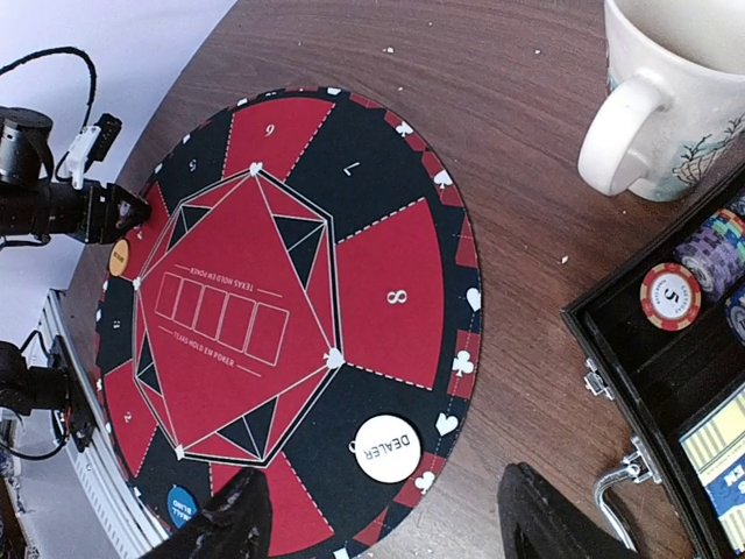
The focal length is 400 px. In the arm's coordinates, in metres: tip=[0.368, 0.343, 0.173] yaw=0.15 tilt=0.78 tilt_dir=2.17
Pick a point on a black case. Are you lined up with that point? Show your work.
Black case: at (666, 379)
Spot straight below the gripper: (483, 425)
Offset right in the image ~ 0.114 m
Offset up in the image ~ 0.017 m
Image right, in the arm's axes = (cos(yaw), sin(yaw)) = (cos(0.15), sin(0.15)) = (0.989, 0.149)
Image up, in the arm's axes = (-sin(yaw), cos(yaw)) = (-0.149, 0.989)
Move = offset right * image right + offset up * image up = 0.114 * (0.989, 0.149) + 0.017 * (-0.149, 0.989) = (0.110, 0.034) m
Target = tip + move = (0.368, 0.343) + (0.110, 0.034) = (0.478, 0.377) m
Distance to move = sqrt(0.110**2 + 0.034**2) = 0.115 m
Lined up (within 0.02 m)? 0.115 >= 0.02, so no
